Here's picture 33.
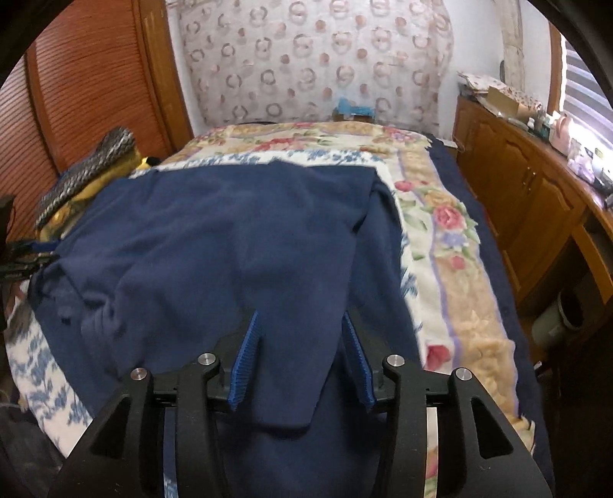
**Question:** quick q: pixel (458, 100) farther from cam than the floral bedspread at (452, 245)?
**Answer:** yes

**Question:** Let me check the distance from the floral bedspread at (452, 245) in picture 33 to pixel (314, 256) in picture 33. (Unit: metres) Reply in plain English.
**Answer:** It's about 0.544 metres.

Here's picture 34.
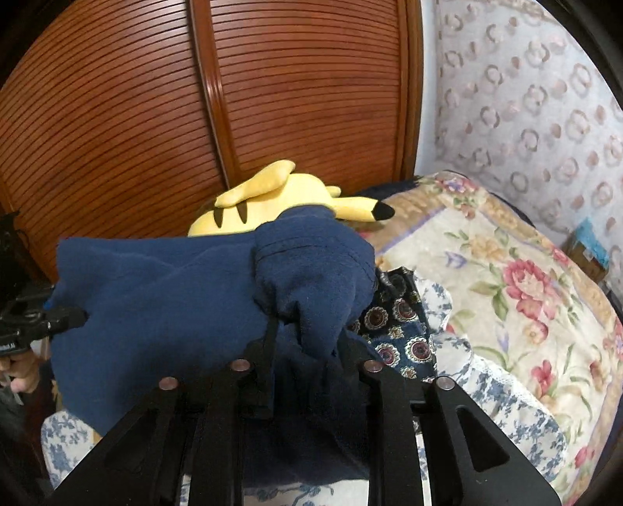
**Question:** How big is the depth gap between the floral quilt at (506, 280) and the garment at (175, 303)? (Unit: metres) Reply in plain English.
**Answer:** About 0.417 metres further away.

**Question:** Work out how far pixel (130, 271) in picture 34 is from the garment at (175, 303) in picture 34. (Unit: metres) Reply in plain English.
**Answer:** approx 0.070 metres

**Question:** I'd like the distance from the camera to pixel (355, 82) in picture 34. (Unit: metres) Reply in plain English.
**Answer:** The depth is 0.596 metres.

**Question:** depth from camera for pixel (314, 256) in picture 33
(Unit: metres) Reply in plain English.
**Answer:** 0.180 metres, roughly.

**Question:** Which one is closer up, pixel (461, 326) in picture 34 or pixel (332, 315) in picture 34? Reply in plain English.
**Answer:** It's pixel (332, 315) in picture 34.

